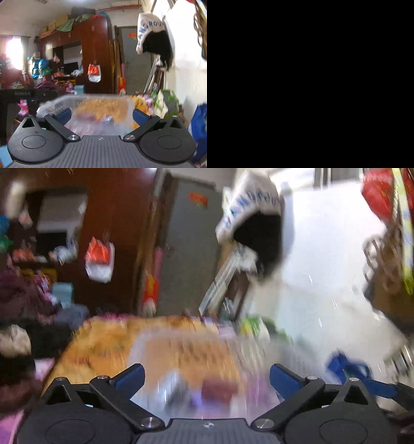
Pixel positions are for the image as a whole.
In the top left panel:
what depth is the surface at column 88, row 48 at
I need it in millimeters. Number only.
2435
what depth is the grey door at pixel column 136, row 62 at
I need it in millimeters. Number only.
2457
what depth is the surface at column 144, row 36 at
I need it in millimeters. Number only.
936
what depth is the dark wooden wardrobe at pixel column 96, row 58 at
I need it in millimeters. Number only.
2436
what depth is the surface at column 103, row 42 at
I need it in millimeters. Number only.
2284
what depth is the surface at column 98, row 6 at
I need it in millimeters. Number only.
2377
